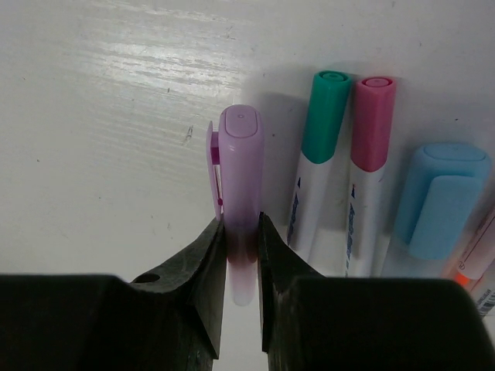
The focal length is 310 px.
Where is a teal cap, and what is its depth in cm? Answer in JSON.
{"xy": [330, 89], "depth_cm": 9.6}
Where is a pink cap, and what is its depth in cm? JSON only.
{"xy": [375, 92], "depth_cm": 9.4}
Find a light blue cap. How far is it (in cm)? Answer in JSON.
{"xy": [447, 175], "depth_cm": 9.9}
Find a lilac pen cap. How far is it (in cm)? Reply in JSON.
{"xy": [234, 148], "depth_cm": 9.3}
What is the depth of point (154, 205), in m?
0.166
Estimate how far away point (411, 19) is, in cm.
8.7
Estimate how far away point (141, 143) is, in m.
0.141
